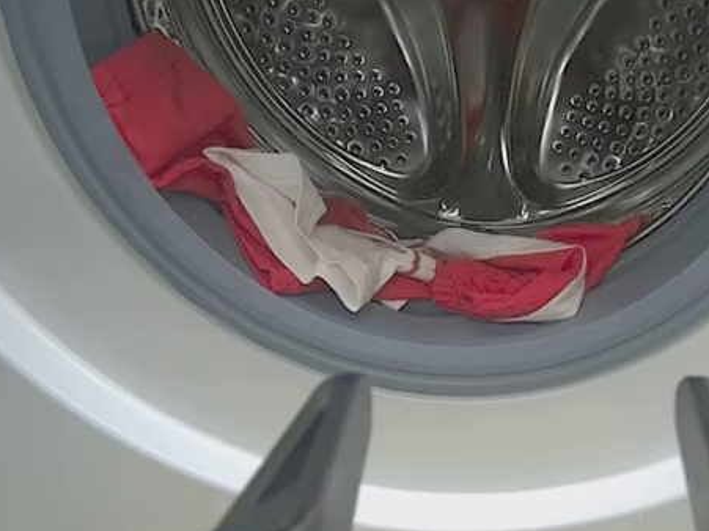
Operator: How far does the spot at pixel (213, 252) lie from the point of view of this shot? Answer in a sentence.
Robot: From the viewpoint of this photo, the spot at pixel (213, 252) is 36.6 cm away.
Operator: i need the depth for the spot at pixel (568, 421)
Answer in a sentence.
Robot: The estimated depth of the spot at pixel (568, 421) from the camera is 37.6 cm.
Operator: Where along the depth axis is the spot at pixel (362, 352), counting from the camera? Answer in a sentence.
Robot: Relative to the camera, the spot at pixel (362, 352) sits at a depth of 38.2 cm.
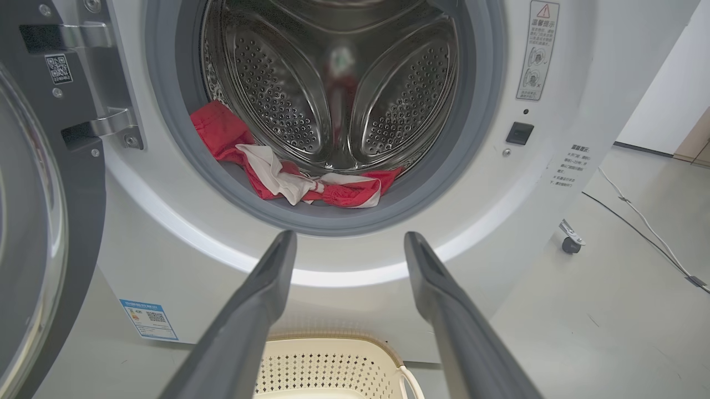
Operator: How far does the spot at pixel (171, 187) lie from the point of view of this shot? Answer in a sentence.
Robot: From the viewpoint of this photo, the spot at pixel (171, 187) is 31.2 cm away.
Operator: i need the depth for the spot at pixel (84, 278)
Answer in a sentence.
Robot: The estimated depth of the spot at pixel (84, 278) from the camera is 25.0 cm.
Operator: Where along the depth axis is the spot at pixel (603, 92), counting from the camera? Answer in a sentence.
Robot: Relative to the camera, the spot at pixel (603, 92) sits at a depth of 24.0 cm.
